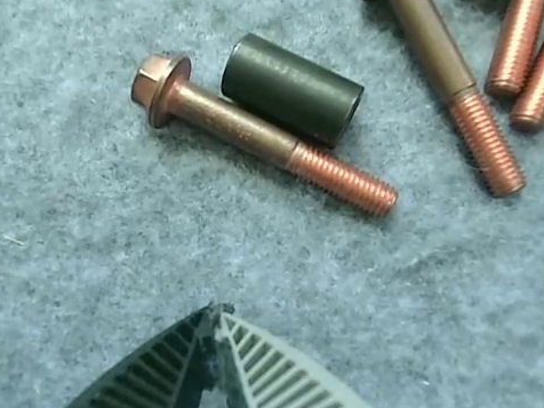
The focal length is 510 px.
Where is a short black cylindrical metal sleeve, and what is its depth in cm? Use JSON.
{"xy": [290, 73], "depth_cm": 13.2}
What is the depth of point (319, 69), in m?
0.13
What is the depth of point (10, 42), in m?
0.15
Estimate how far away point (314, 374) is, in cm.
10.4
